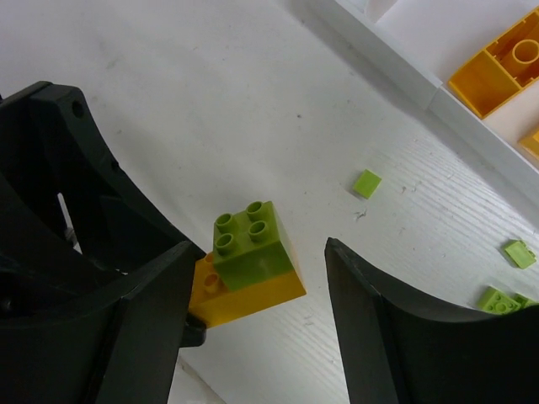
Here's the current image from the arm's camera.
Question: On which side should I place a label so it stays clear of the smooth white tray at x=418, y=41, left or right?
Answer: left

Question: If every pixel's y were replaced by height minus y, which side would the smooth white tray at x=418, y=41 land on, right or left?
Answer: right

